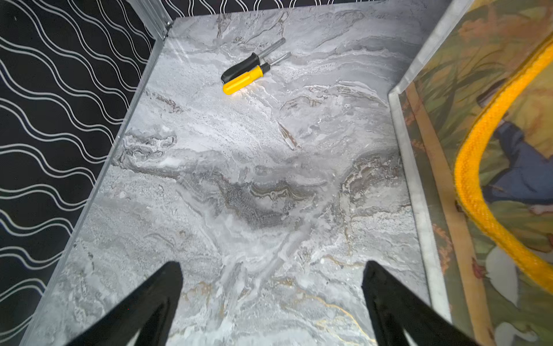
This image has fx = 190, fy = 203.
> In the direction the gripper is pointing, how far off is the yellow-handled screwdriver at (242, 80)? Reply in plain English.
The fingertips would draw level with the yellow-handled screwdriver at (242, 80) after a forward move of 0.297 meters.
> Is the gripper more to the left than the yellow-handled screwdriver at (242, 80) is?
nope
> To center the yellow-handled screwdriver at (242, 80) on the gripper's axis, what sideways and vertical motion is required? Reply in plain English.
Aligning the claw with the yellow-handled screwdriver at (242, 80) in the tool frame takes 0.052 meters left and 0.058 meters up.
